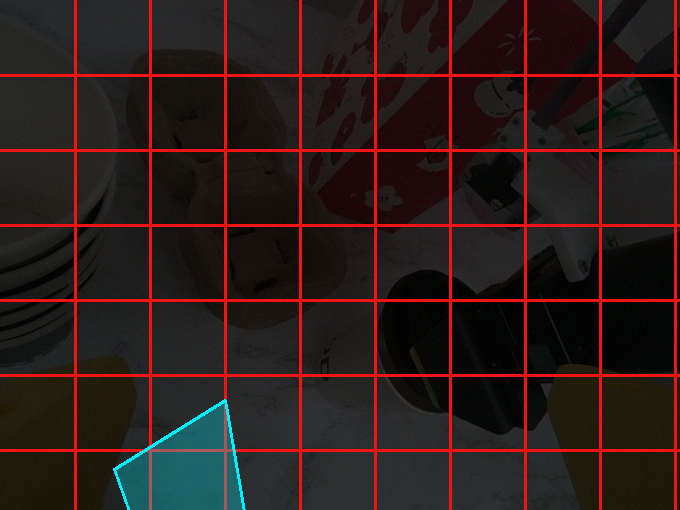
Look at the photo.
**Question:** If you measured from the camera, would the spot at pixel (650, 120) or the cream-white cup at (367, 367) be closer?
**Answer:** the cream-white cup at (367, 367)

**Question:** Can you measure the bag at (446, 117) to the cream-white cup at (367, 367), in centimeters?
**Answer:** 19.1 centimetres

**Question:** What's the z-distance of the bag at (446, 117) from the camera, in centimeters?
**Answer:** 31.0 centimetres

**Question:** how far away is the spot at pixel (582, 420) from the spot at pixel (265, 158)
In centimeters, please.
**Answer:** 28.5 centimetres

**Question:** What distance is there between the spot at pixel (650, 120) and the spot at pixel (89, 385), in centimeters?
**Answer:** 47.6 centimetres

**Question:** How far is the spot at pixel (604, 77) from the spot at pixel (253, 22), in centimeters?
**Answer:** 38.4 centimetres

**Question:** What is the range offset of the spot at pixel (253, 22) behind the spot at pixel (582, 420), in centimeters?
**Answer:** 40.5 centimetres

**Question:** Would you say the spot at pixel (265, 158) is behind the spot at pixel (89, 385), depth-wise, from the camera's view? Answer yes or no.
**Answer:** yes

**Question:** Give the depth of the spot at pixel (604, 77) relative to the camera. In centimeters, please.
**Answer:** 27.0 centimetres

